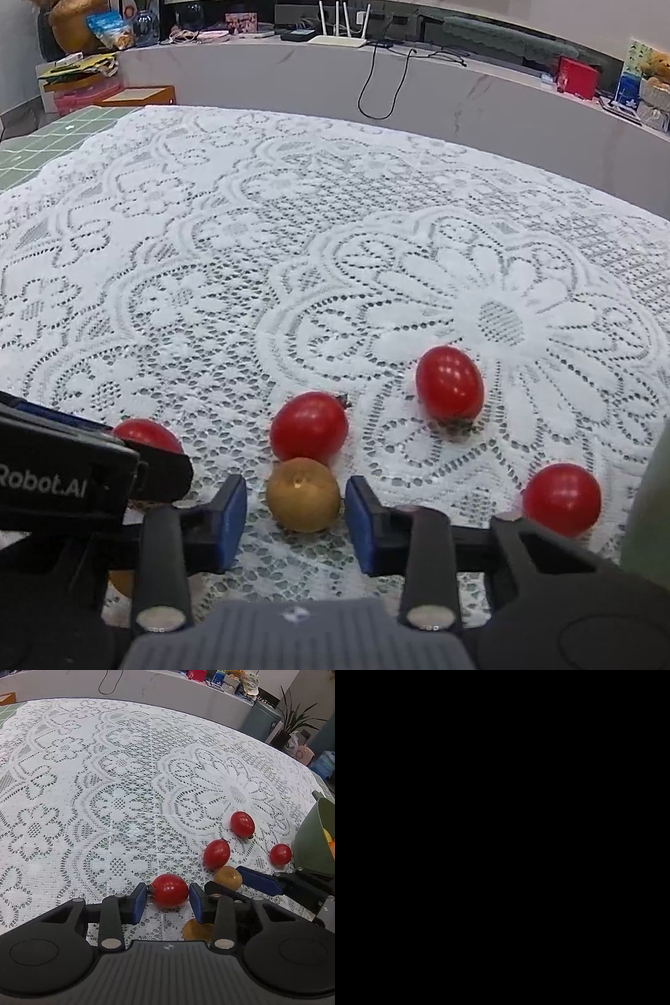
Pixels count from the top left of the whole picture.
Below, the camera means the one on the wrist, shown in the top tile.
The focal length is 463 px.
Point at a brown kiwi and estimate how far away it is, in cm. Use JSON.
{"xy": [303, 494], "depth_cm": 15.0}
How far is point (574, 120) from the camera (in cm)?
113.8
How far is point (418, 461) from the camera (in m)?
0.184
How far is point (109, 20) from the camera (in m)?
1.529
